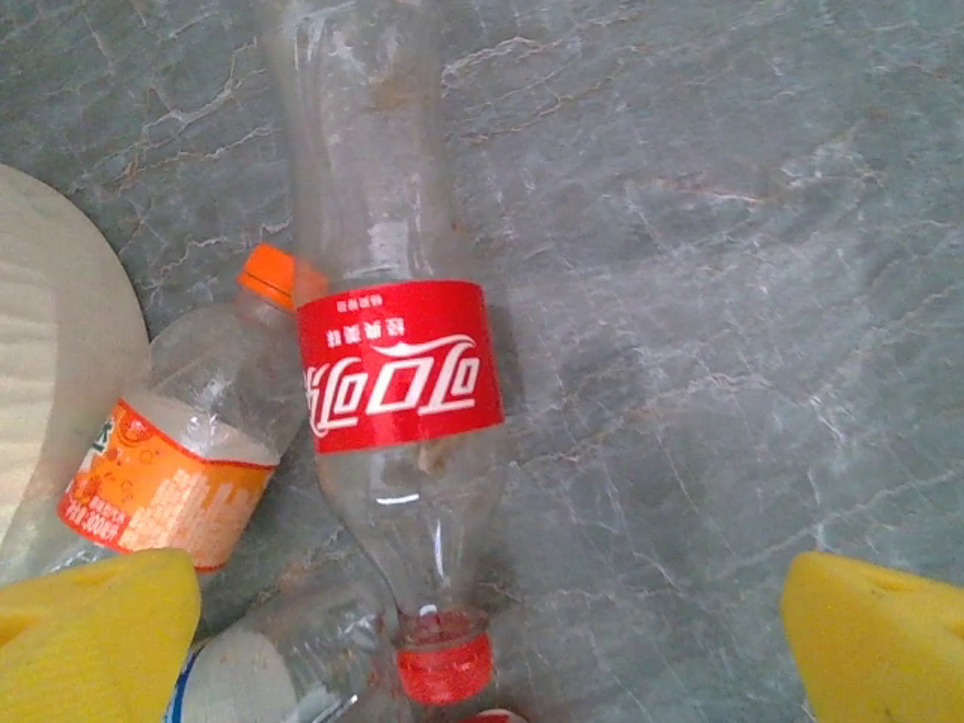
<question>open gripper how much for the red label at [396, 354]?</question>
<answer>56 mm</answer>
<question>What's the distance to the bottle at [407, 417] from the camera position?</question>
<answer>165 mm</answer>
